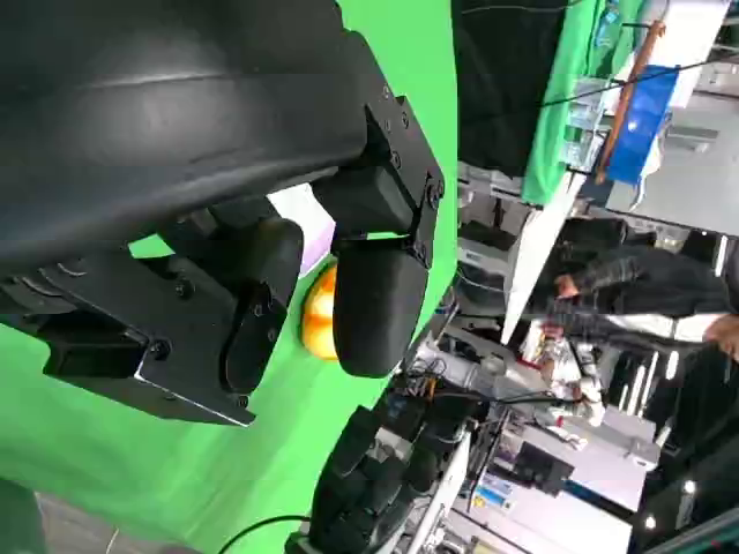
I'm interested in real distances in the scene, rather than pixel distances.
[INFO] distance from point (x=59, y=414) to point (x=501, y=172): 1026 mm
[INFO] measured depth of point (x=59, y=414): 253 mm
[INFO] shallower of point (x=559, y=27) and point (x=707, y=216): point (x=559, y=27)
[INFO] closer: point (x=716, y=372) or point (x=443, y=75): point (x=443, y=75)
